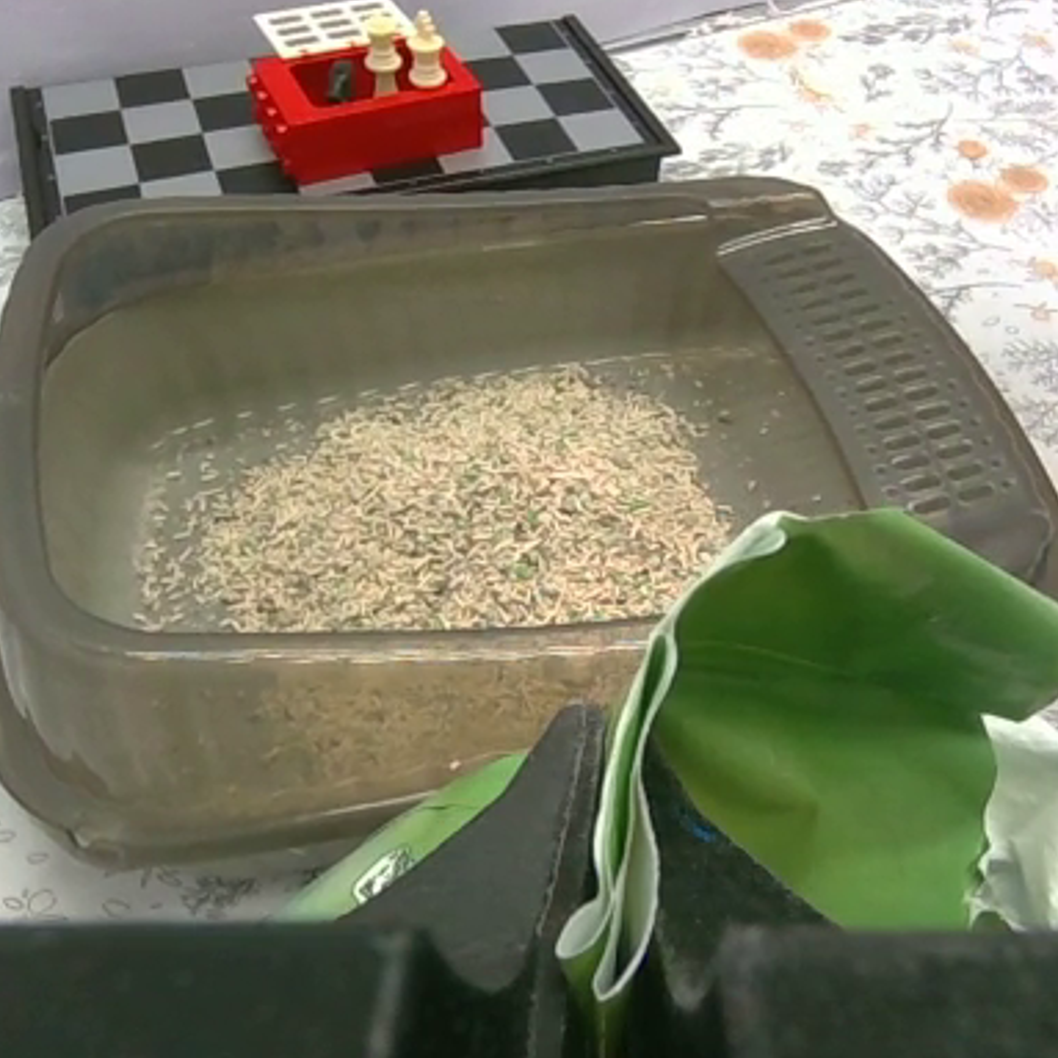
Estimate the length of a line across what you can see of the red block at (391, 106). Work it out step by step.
Actual size ≈ 10.7 cm
Edges: (260, 125), (479, 94)
Apparent size = √((479 − 260)² + (125 − 94)²) = 221 px
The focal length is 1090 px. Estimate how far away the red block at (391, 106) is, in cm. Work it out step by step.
Distance = focal length × actual size / apparent size = 1090 × 10.7 / 221 = 52.8 cm
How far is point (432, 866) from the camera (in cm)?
9.3
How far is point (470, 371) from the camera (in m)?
0.493
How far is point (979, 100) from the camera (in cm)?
68.9
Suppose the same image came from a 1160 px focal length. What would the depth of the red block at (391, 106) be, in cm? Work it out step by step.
Distance = focal length × actual size / apparent size = 1160 × 10.7 / 221 = 56.2 cm
